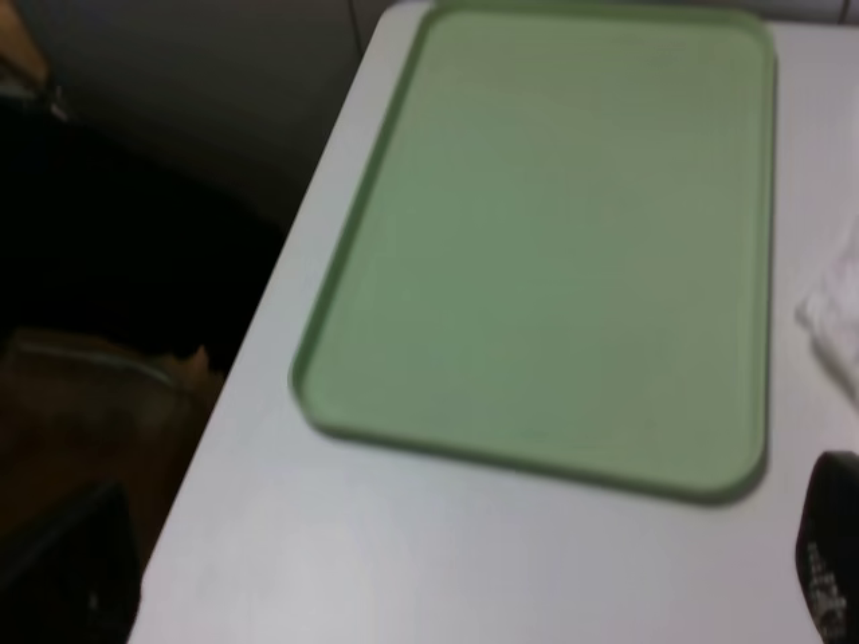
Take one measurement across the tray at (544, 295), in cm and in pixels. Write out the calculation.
True size ≈ 23.3 cm
Edge pixels: (340, 241), (767, 257)
Apparent size = √((767 − 340)² + (257 − 241)²) = 427 px
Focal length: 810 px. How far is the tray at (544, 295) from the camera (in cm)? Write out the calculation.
Distance = focal length × true size ÷ apparent size = 810 × 23.3 ÷ 427 = 44.2 cm
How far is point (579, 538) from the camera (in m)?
0.37
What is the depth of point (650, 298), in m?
0.43
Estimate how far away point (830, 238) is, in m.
0.44
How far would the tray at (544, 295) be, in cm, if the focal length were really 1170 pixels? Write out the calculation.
Distance = focal length × true size ÷ apparent size = 1170 × 23.3 ÷ 427 = 63.8 cm
